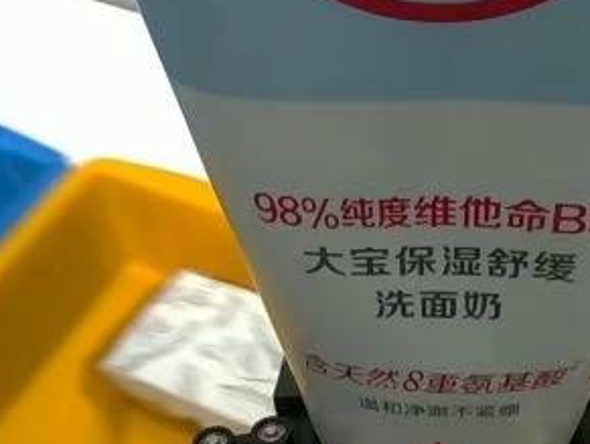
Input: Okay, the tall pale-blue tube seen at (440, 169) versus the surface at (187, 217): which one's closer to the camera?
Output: the tall pale-blue tube seen at (440, 169)
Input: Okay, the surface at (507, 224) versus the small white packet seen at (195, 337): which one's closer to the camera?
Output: the surface at (507, 224)
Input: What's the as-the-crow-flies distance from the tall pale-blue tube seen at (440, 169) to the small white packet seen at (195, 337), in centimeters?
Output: about 28.4 cm
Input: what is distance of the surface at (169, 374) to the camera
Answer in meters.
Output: about 0.348 m
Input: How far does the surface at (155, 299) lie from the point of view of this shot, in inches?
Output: about 14.8 in
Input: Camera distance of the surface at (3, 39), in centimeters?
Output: about 59.3 cm
